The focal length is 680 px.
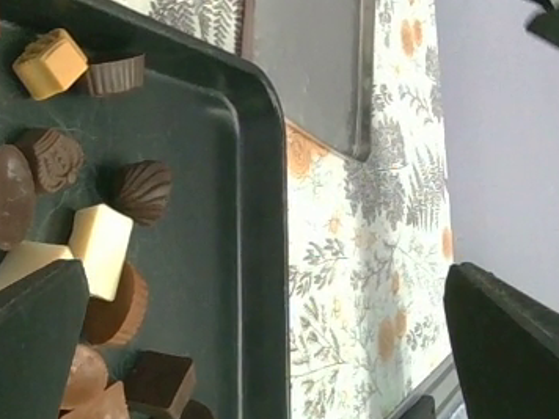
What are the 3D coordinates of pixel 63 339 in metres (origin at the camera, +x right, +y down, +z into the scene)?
(-0.043, 0.026, 0.133)

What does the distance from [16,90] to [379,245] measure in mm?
395

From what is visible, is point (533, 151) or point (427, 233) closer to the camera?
point (427, 233)

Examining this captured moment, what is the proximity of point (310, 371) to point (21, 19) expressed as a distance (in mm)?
308

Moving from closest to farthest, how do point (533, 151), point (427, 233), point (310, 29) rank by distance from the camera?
point (310, 29) < point (427, 233) < point (533, 151)

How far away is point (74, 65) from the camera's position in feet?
0.850

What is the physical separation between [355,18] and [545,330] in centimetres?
50.0

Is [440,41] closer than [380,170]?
No

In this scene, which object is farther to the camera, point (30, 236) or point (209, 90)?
point (209, 90)

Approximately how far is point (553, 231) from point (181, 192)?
1.950ft

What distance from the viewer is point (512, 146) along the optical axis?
819 mm

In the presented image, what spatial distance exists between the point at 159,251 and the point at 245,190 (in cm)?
8.2

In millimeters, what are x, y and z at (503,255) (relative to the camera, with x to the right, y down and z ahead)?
(277, 56, 838)

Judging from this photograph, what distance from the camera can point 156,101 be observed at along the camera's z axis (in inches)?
13.19

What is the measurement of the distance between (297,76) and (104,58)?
197 millimetres

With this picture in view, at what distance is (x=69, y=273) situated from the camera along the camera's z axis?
137mm

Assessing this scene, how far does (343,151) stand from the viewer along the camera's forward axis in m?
0.531

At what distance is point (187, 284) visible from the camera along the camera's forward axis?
1.156ft

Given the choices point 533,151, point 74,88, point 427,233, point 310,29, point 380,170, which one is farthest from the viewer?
point 533,151

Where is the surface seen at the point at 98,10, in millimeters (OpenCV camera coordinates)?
(-73, -81, 269)

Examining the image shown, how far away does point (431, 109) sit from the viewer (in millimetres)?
753

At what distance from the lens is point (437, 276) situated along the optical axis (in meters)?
0.745

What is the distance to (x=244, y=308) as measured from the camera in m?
0.394
